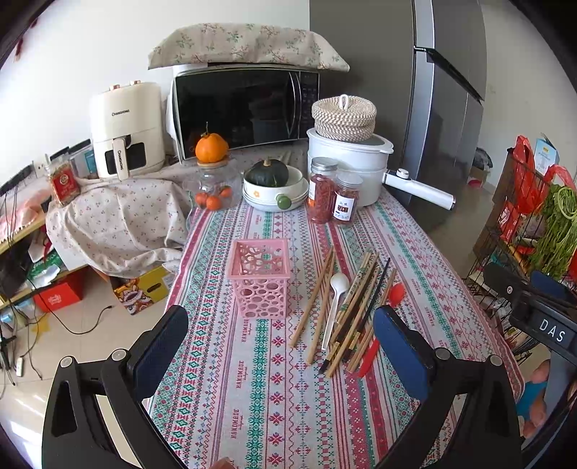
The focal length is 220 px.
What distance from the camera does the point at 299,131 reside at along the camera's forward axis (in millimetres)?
659

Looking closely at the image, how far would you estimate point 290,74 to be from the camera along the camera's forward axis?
0.519 m

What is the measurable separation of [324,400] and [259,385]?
0.084 m

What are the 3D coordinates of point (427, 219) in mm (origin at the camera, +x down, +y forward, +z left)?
(-110, 861, -672)

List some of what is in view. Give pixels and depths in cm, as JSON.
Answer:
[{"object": "red spoon", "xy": [396, 294], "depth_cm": 34.1}, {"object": "patterned tablecloth", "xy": [259, 403], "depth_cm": 21.9}, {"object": "white spoon", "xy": [334, 299], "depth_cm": 34.6}, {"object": "pink perforated basket", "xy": [260, 277], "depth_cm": 25.7}]

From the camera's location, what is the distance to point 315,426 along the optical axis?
0.639 ft

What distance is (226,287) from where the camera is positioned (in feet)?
1.221

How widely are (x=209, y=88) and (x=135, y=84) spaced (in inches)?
8.82

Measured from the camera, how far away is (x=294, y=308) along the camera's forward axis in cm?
33.8

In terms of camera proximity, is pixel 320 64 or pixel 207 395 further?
pixel 320 64

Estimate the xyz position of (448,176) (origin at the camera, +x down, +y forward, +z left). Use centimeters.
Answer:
(-30.4, 75.5, -75.2)

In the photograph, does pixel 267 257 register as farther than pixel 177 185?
No

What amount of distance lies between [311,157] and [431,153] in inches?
16.83

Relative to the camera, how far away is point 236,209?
0.560 meters

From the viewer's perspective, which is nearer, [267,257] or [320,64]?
[267,257]

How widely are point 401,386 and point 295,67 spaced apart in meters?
0.797

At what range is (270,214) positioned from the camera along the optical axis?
1.790ft

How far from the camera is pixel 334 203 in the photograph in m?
0.487
